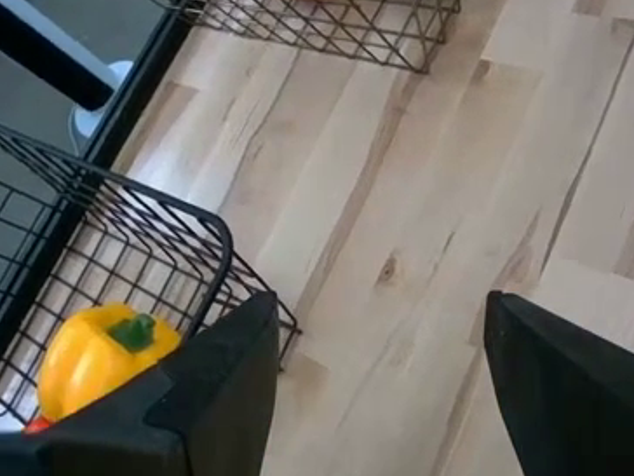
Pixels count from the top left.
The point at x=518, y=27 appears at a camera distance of 36.2 cm.
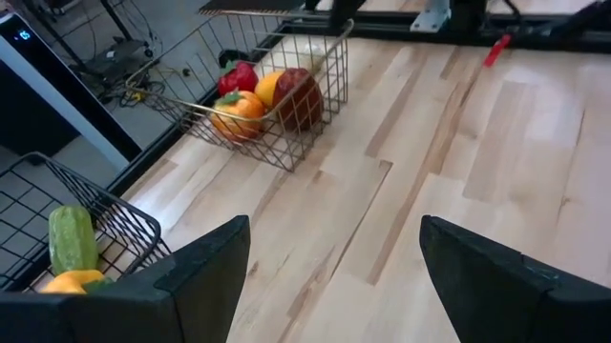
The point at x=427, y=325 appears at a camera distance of 27.1 cm.
